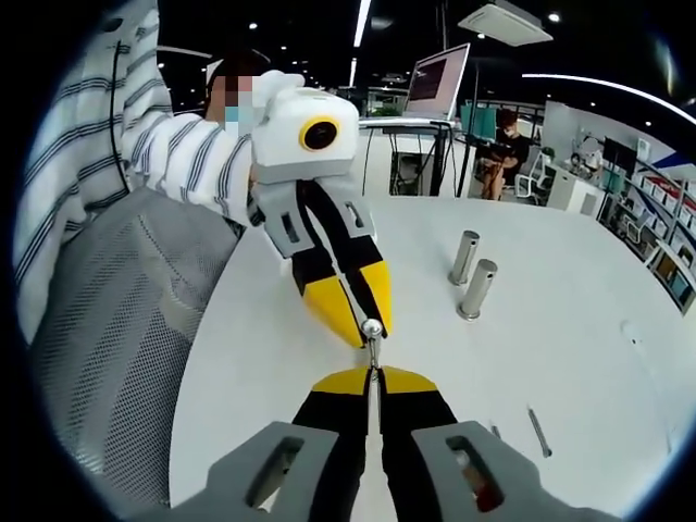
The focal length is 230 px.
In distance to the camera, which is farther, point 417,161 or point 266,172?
point 417,161

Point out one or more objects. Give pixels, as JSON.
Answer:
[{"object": "held cotter pin", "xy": [373, 353]}]

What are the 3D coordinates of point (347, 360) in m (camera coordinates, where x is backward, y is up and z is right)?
(-0.183, -0.080, -0.013)

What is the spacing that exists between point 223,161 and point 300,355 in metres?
0.205

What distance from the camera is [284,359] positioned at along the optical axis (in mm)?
180

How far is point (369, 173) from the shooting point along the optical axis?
1770 mm

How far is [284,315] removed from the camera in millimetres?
220

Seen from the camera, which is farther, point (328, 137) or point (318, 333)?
point (318, 333)

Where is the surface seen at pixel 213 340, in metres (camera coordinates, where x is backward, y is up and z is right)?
(-0.186, -0.075, -0.149)

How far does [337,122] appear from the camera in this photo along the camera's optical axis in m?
0.123

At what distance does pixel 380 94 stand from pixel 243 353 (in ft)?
17.103

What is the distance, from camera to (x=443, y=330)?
20.9cm

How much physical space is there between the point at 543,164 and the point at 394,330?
11.931ft

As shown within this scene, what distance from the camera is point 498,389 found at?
152mm

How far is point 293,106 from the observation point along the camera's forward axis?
0.108 m

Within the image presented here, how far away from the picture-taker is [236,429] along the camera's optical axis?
12.3 centimetres

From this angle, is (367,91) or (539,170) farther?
(367,91)

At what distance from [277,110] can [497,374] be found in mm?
262
